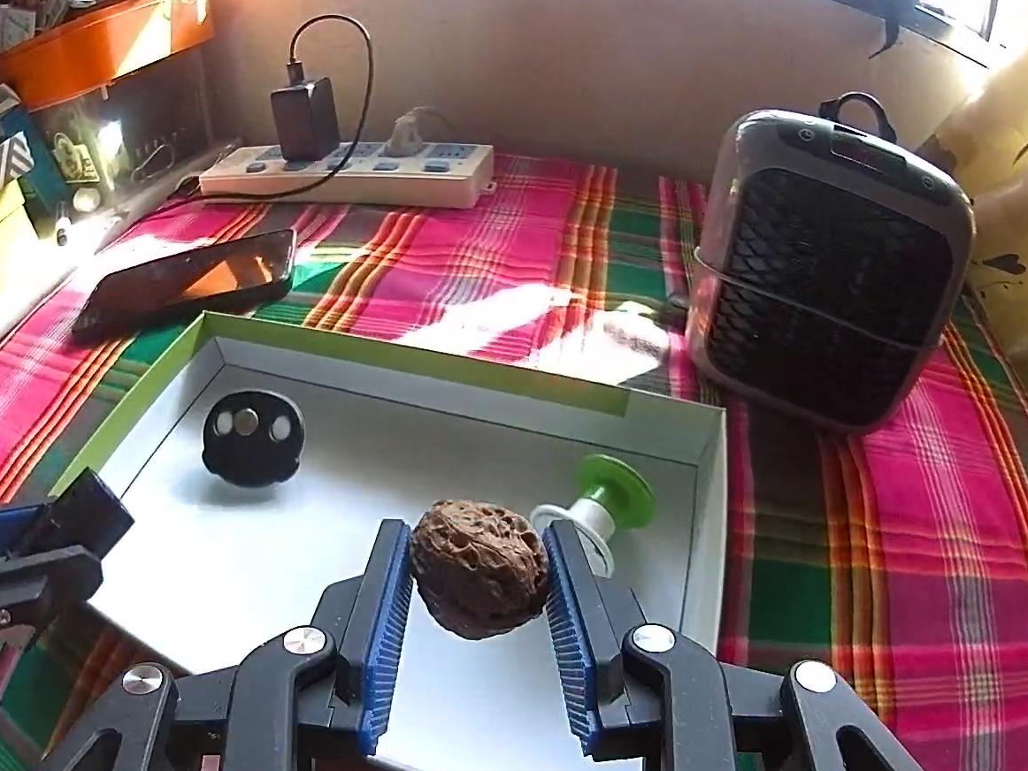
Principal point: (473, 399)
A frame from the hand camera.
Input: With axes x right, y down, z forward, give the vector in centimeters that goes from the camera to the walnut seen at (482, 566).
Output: (0.2, 3.2, 10.1)
